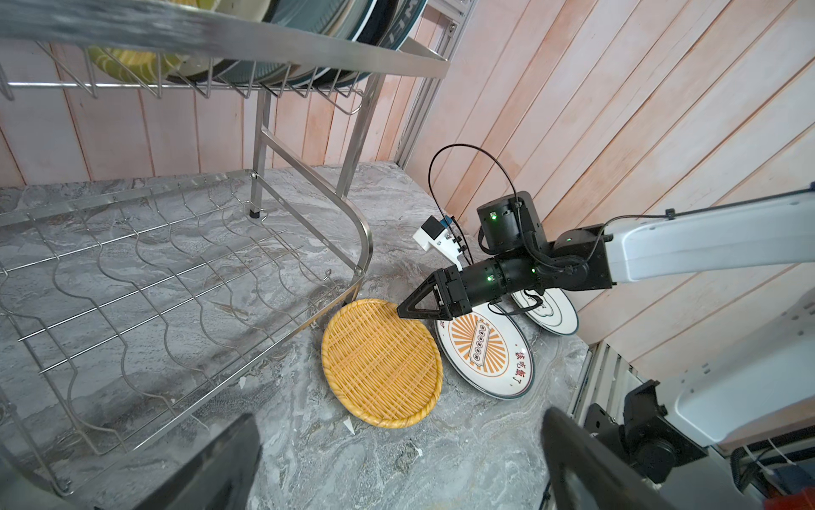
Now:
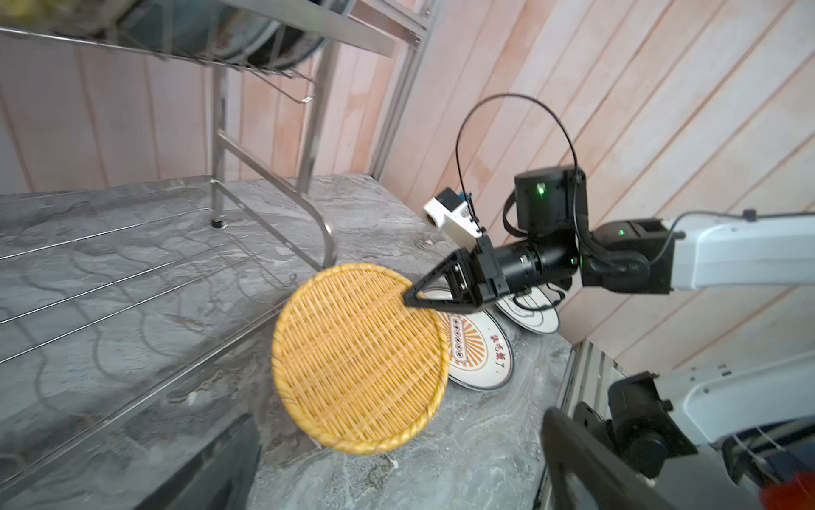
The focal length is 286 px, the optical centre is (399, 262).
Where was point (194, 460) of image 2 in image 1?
on the gripper
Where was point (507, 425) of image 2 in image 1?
[522, 421]
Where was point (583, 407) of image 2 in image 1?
[596, 409]
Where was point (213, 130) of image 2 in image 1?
[257, 127]
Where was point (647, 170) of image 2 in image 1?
[686, 177]
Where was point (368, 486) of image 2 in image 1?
[395, 470]
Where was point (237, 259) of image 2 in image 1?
[274, 250]
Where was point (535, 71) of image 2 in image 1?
[576, 65]
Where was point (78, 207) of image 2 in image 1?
[132, 195]
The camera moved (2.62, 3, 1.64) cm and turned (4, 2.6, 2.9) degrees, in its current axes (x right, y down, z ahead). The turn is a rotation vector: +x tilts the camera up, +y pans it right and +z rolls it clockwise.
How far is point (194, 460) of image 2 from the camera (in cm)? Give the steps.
In image 1: it moves with the camera, so can't triangulate
Estimated depth ≈ 7.3 cm
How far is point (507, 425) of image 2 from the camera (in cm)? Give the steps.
In image 1: (522, 421)
Lens distortion: small, but non-square pixels can throw off triangulation
Estimated depth ≈ 42.0 cm
